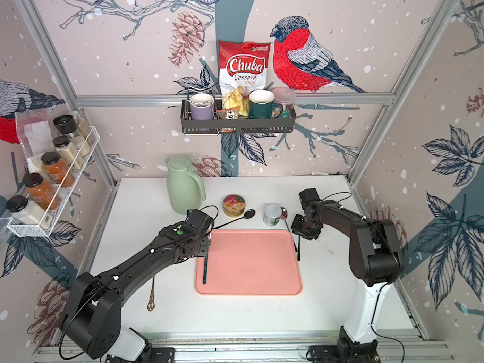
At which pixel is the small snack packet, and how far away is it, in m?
(233, 113), 0.859 m
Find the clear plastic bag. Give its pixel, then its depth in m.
(37, 131), 0.715 m
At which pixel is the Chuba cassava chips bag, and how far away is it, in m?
(244, 66), 0.806 m
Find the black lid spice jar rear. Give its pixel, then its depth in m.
(66, 124), 0.798 m
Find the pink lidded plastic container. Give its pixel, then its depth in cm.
(287, 96), 86.1 cm
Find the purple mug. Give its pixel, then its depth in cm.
(201, 104), 80.5 cm
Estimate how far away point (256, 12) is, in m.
0.774
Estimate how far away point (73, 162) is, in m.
0.783
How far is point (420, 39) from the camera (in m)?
0.809
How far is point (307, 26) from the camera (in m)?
0.804
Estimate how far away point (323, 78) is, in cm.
93.4
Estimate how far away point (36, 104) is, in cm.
78.5
